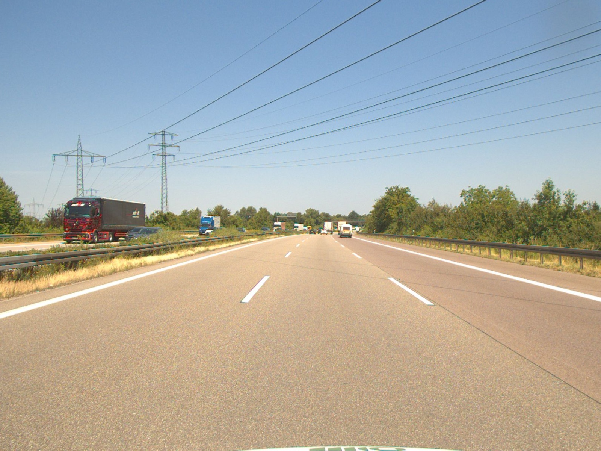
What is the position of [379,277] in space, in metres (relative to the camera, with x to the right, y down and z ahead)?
(2.44, 1.51, 18.52)

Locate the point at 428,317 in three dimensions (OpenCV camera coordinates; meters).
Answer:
(2.22, 1.51, 10.40)

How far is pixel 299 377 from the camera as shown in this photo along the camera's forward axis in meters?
6.25

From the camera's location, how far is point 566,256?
27396mm

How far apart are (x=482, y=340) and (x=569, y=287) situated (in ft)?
27.7

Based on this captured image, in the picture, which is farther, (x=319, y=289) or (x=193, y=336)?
(x=319, y=289)

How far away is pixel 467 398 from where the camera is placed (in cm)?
539

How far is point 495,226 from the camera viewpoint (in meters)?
44.7

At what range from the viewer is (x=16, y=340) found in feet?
27.5

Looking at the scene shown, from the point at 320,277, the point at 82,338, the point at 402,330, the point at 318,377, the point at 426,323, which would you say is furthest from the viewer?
the point at 320,277

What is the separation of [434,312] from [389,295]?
2.76m

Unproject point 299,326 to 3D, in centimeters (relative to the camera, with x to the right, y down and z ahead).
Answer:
(-2, 148, 935)

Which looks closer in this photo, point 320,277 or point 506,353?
point 506,353

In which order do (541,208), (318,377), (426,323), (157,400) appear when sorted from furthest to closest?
(541,208) > (426,323) > (318,377) > (157,400)

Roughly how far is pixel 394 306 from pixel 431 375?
18.2ft

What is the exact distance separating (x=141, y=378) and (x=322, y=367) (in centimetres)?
189

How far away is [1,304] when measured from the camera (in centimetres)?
1220

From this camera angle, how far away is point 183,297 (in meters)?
13.2

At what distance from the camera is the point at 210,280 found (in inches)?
678

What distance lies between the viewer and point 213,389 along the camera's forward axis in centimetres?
579

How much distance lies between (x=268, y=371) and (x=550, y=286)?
11.4 metres

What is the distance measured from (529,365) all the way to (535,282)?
37.8 ft

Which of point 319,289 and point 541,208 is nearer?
point 319,289
